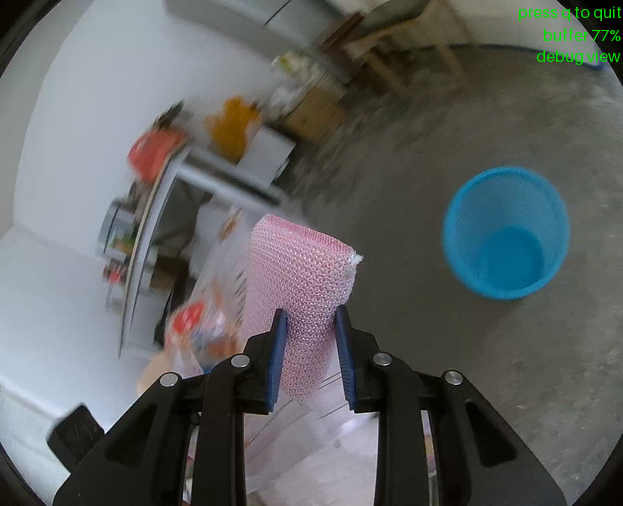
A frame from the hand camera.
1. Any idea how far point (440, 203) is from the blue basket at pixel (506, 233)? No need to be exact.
Roughly 25 centimetres.
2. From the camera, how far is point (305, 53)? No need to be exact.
114 centimetres.
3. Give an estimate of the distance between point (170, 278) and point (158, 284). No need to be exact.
approx 14 centimetres
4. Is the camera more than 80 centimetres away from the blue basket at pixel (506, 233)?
no
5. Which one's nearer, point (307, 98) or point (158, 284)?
Point (307, 98), by the look of it.
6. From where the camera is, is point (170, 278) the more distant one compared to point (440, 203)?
yes
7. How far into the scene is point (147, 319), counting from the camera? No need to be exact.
The depth is 158 centimetres.
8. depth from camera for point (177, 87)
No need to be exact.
137 centimetres from the camera.
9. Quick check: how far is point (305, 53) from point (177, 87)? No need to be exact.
Looks like 107 centimetres.
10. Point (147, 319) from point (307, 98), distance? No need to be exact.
Somewhere around 196 centimetres.
